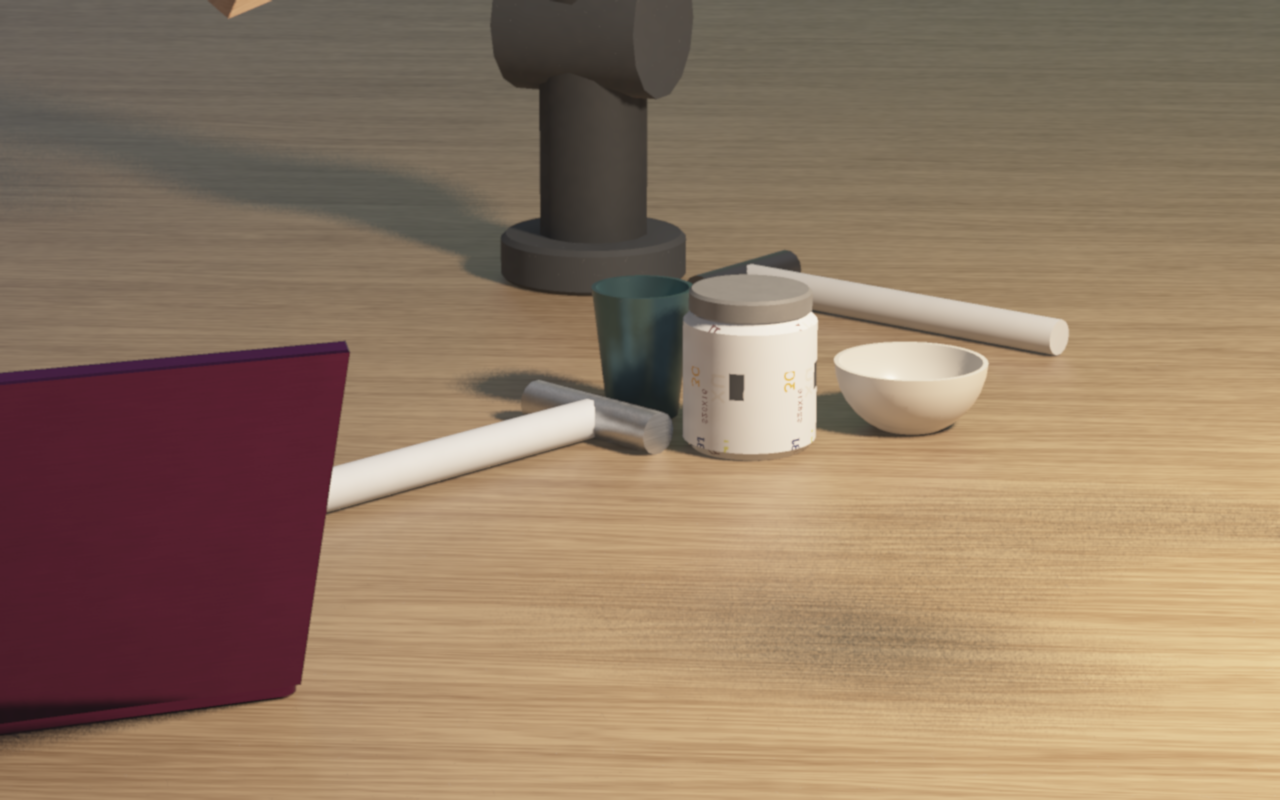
Let me know the depth of point (53, 274). Answer in a sentence. I'd say 244 centimetres.
what is distance of the jar at (749, 367) to the camera
Tell me briefly. About 194 centimetres.
Which would the camera see as farther away: point (534, 306) or the bowl at (910, 384)? Answer in a sentence. I think point (534, 306).
Which is more close to camera, the cup at (642, 339) or point (500, 743)? Tell me briefly. Point (500, 743), it seems.
